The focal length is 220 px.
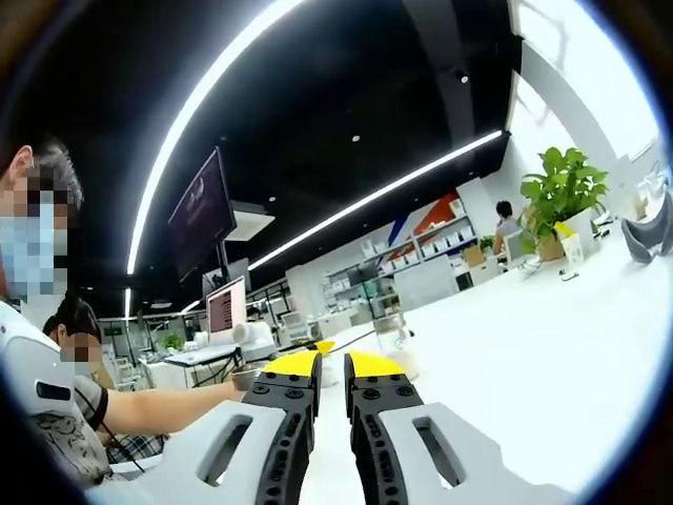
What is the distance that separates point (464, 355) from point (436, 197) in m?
5.583

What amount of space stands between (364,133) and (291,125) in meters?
1.029

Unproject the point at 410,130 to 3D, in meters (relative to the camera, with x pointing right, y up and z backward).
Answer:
(1.161, 1.809, -2.855)

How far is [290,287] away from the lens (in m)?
5.666

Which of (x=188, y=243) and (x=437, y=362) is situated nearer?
(x=437, y=362)

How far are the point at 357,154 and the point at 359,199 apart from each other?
129.6cm

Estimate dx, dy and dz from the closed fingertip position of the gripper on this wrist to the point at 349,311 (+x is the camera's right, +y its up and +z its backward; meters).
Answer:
(0.278, -1.040, -3.761)

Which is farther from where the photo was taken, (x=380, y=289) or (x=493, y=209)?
(x=380, y=289)

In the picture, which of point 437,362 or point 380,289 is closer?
point 437,362

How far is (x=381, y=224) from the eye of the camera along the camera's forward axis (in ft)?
19.040

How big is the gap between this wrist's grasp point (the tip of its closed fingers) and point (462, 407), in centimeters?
18.6

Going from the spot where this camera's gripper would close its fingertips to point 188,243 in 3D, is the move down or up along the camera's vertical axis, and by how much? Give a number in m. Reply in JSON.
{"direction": "up", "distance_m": 0.089}

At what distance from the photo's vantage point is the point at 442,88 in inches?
81.72

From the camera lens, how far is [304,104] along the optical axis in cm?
202.2

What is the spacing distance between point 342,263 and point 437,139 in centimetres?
383.0

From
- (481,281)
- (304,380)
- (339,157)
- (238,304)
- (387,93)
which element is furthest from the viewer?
(339,157)

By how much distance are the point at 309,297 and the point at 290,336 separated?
187.2cm

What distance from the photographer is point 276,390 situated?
7.6 centimetres

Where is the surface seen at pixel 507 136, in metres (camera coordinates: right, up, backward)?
(3.510, 2.318, -2.992)

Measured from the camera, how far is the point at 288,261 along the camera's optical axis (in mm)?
5705

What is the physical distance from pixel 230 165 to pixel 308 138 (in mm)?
1054

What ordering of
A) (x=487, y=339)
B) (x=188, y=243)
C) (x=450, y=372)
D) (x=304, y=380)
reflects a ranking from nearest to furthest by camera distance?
(x=304, y=380), (x=450, y=372), (x=487, y=339), (x=188, y=243)

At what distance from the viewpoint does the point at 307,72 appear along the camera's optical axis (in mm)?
1626

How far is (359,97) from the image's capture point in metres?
2.103

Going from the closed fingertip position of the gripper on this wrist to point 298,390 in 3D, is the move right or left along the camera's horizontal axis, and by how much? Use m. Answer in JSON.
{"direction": "left", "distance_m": 0.026}

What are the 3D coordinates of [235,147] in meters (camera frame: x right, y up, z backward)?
(-1.169, 1.225, -2.249)

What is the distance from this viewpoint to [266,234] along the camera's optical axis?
14.765 ft
